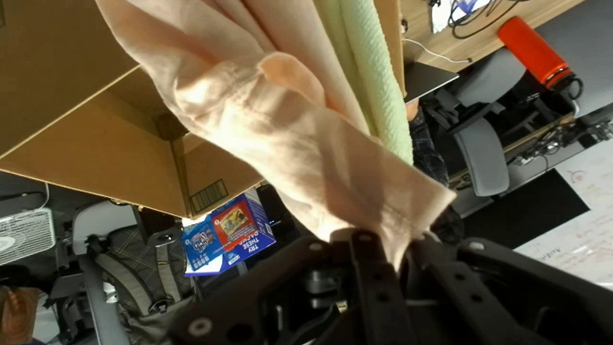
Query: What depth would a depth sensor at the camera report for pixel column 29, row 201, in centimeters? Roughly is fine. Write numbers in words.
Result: One hundred eighty-five centimetres.
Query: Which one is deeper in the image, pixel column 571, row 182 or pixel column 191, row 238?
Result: Pixel column 571, row 182.
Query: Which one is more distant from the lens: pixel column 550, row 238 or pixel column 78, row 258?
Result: Pixel column 550, row 238.
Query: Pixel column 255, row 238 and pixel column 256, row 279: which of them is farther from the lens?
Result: Pixel column 255, row 238.
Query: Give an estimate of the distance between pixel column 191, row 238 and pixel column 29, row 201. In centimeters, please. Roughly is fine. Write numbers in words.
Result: One hundred thirty-six centimetres.
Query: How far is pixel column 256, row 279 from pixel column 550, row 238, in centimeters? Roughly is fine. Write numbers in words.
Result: Three hundred twenty-five centimetres.
